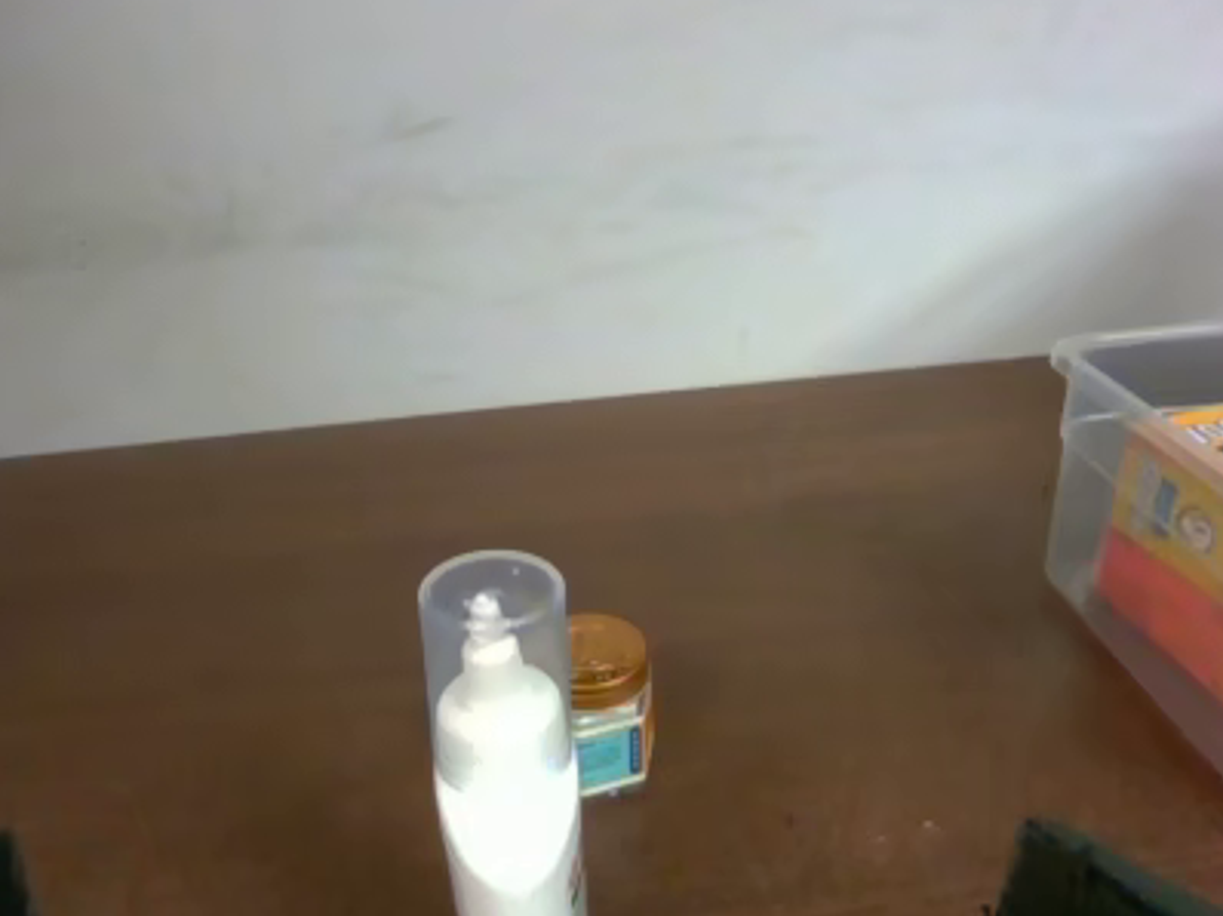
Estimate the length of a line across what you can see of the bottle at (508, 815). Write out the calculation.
Physical size ~ 2.8 cm
Opposite edges: (442, 820), (580, 810)
Size in the image = sqrt((580 - 442)**2 + (820 - 810)**2) = 138 px
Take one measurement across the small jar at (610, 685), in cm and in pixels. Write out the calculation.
Physical size ~ 5.9 cm
Opposite edges: (606, 617), (617, 792)
Size in the image = sqrt((617 - 606)**2 + (792 - 617)**2) = 175 px
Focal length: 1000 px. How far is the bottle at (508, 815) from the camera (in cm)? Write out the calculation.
Distance from the camera = focal length * physical size / size in the image = 1000 * 2.8 / 138 = 20.3 cm
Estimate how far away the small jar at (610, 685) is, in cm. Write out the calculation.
Distance from the camera = focal length * physical size / size in the image = 1000 * 5.9 / 175 = 33.7 cm
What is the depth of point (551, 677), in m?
0.20
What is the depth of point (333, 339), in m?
0.61
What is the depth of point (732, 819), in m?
0.32
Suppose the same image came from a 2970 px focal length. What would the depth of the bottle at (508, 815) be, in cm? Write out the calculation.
Distance from the camera = focal length * physical size / size in the image = 2970 * 2.8 / 138 = 60.3 cm
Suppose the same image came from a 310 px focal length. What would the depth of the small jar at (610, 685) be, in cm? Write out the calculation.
Distance from the camera = focal length * physical size / size in the image = 310 * 5.9 / 175 = 10.5 cm
